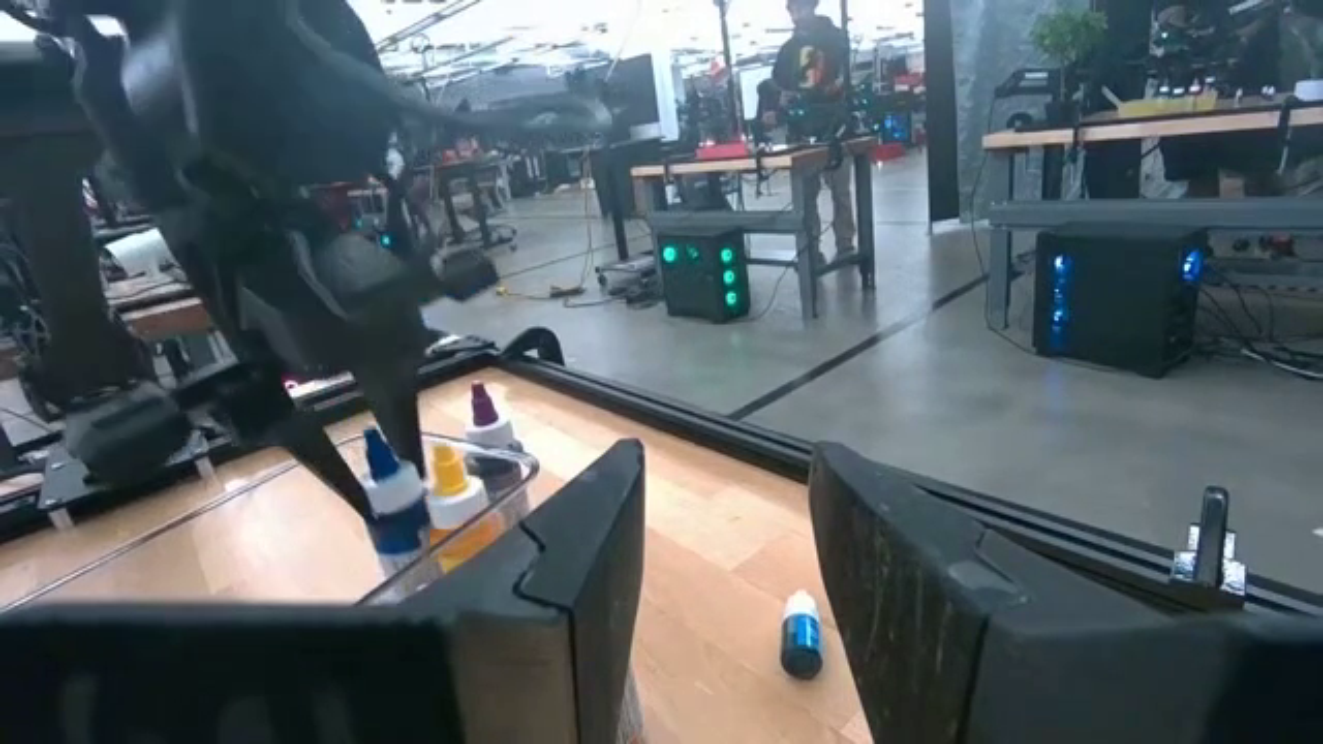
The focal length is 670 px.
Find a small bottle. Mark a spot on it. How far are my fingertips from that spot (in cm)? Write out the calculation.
Where the fingertips would meet: pixel (723, 481), depth: about 10.9 cm
Small bottle: pixel (801, 627), depth: about 31.2 cm
Forward = object depth - fingertip depth = 31.2 - 10.9 = 20.3 cm
Right of the fingertips: about 5.6 cm
Down from the fingertips: about 10.3 cm
Distance = sqrt(forward^2 + right^2 + down^2) = sqrt(20.3^2 + 5.6^2 + 10.3^2) = 23.4 cm
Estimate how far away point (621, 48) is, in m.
4.002
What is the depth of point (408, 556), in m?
0.321
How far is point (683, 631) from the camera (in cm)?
34.0
